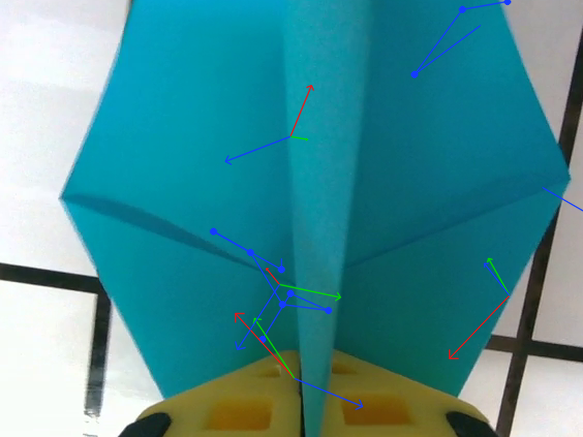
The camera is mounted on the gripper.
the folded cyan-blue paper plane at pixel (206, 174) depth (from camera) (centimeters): 9
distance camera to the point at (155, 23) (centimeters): 9
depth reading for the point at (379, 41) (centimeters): 9
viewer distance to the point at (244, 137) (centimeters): 9
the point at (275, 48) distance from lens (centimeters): 9
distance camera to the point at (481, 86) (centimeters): 9
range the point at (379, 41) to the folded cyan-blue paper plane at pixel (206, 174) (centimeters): 5
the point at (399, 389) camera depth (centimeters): 7
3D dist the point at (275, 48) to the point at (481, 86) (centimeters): 5
